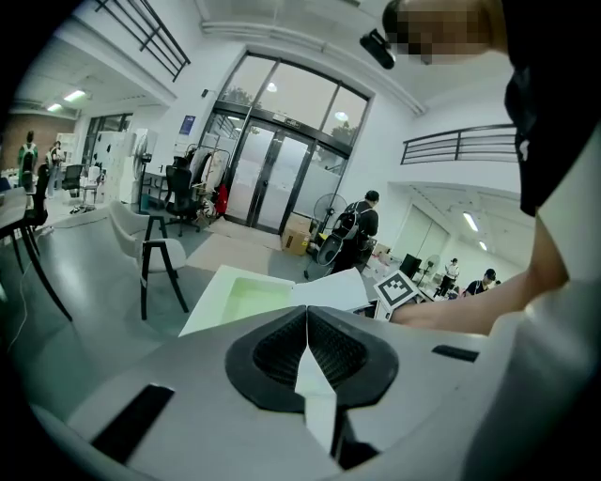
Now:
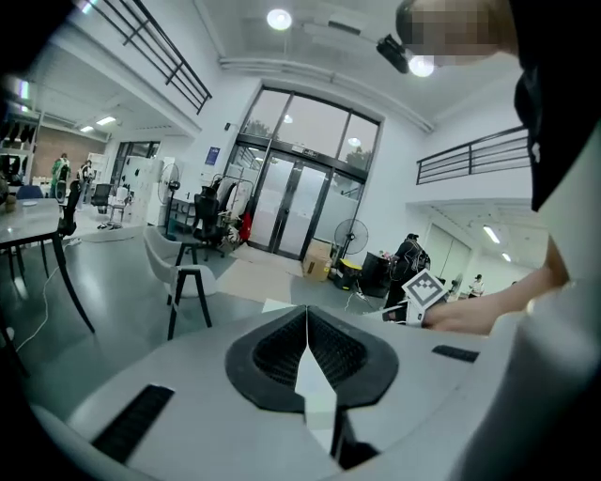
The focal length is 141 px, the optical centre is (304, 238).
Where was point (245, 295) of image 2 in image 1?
[220, 269]
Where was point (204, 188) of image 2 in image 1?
[176, 158]
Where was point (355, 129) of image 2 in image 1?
[343, 102]
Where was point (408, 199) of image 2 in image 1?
[391, 178]
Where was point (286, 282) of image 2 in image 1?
[264, 256]
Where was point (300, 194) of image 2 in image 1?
[279, 166]
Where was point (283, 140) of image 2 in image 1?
[264, 108]
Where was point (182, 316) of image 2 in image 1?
[155, 294]
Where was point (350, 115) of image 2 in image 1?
[339, 87]
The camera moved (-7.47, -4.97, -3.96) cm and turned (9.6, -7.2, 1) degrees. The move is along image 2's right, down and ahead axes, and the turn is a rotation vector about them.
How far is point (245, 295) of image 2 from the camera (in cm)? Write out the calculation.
Same point in image 1: (220, 269)
Lens distortion: too large to triangulate
Depth by eye ~ 158.9 cm
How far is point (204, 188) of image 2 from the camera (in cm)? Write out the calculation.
Same point in image 1: (176, 158)
Lens distortion: too large to triangulate
Depth by eye ~ 178.4 cm
